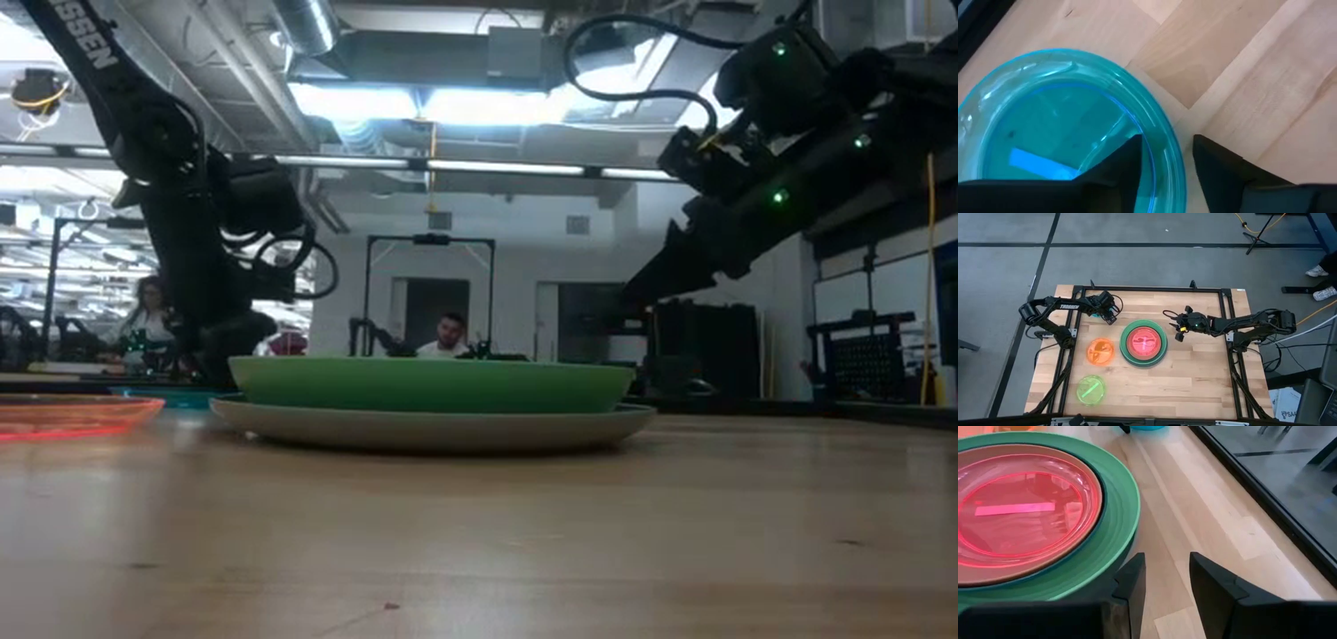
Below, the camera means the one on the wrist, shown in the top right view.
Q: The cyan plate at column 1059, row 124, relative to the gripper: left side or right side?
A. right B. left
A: B. left
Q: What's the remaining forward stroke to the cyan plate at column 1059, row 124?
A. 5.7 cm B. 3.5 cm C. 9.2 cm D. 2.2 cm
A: D. 2.2 cm
